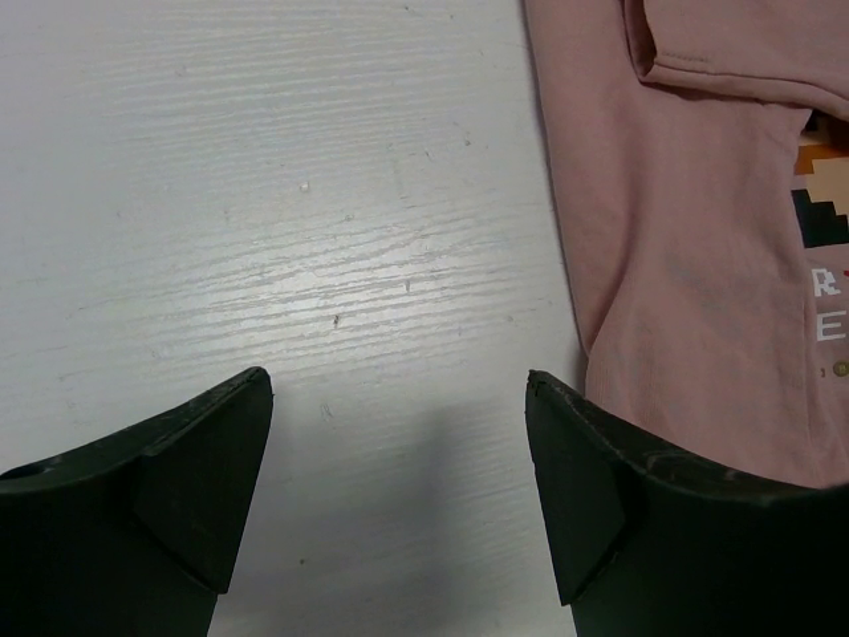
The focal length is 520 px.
What is the lateral distance, with direction, from the gripper tips to the pink t-shirt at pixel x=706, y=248? Tell me briefly. Answer: Something like 5.1 inches to the right.
How far in the gripper's pointing direction does the pink t-shirt lie beyond the fingertips? Tell me briefly. Answer: 3.3 inches in the pointing direction.
